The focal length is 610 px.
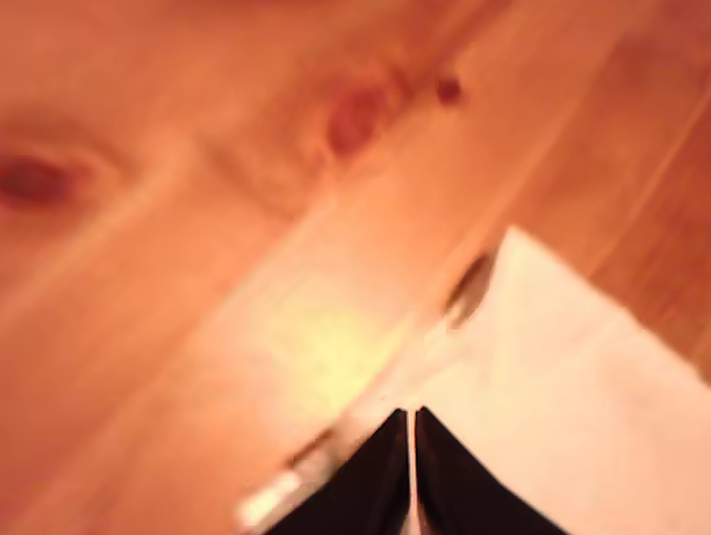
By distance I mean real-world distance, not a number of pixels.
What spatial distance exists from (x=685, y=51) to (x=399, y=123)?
0.16 meters

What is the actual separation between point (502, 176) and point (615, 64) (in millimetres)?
89

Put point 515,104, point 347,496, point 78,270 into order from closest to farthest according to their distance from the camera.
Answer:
1. point 347,496
2. point 78,270
3. point 515,104

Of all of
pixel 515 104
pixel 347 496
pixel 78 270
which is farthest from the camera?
pixel 515 104

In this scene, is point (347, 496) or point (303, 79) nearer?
point (347, 496)

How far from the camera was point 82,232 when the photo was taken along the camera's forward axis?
0.20 meters

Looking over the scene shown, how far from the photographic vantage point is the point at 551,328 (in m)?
0.21

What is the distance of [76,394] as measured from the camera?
179mm

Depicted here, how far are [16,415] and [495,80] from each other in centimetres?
21.0

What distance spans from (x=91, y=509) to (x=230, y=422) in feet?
0.14

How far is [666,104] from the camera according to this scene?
0.899ft

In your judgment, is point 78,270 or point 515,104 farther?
point 515,104

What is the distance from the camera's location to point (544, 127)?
25.4cm

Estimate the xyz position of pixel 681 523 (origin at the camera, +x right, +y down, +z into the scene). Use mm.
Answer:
(109, 85, 196)

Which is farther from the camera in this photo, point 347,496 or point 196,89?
point 196,89

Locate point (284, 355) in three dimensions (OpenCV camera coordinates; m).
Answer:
(-0.022, 0.028, 0.196)

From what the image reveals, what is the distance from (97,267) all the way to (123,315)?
0.02m

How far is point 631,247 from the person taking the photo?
0.787 ft

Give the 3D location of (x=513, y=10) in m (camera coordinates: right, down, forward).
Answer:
(0.070, -0.114, 0.277)

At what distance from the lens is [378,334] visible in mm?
205

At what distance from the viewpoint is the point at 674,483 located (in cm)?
20.0

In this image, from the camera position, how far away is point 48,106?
0.21m

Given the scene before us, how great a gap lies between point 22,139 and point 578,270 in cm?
19.7
